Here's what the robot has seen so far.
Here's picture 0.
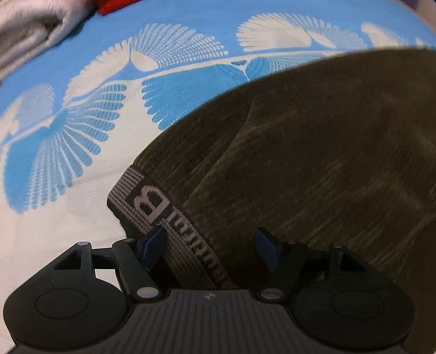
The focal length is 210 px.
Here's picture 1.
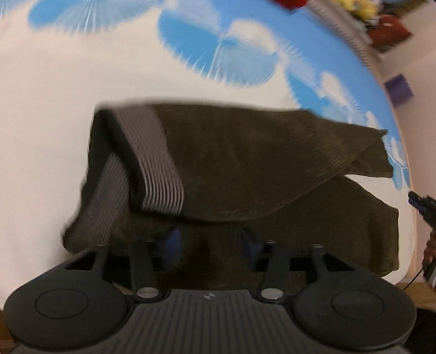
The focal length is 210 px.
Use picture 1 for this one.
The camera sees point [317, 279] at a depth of 2.6 inches.
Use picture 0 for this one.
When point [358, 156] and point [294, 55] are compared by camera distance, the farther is point [294, 55].
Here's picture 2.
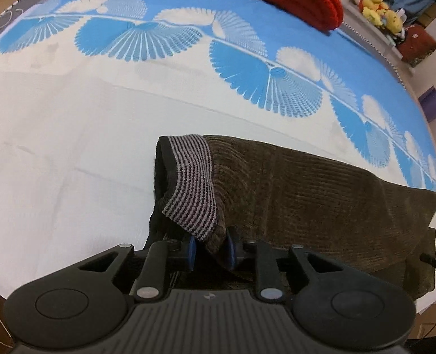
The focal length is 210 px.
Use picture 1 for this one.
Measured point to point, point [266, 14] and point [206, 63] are 15.7 inches apart.
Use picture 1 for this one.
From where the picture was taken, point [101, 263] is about 2.8 inches away.
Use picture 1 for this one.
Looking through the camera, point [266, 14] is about 19.5 inches away.
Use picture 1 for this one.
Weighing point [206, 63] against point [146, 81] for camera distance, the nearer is point [146, 81].
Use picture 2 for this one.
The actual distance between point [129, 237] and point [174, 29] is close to 15.6 inches.
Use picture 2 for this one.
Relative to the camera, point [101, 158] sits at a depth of 8.9 inches.
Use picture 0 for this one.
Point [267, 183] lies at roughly 6.4 inches from the camera.
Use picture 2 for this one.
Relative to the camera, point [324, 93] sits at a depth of 16.9 inches.
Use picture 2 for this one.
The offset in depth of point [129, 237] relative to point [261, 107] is -5.1 inches.
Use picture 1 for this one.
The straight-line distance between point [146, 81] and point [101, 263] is 10.0 inches.
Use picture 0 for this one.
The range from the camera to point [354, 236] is 5.6 inches.
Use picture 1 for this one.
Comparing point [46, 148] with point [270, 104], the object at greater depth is point [270, 104].
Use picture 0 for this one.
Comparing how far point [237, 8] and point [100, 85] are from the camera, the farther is point [237, 8].
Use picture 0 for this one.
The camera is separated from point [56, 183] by 7.7 inches.
